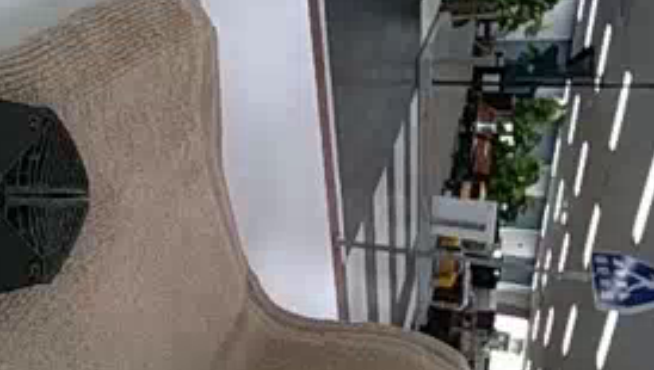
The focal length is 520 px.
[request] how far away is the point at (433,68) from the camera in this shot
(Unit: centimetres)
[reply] 670.6 cm
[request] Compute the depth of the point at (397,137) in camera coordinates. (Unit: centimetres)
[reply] 523.8 cm
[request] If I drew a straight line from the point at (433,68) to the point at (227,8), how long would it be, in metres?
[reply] 6.682 m
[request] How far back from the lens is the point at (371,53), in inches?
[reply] 159.7 in
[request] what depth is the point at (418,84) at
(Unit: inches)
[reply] 239.0 in
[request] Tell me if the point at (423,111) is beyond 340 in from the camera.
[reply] no
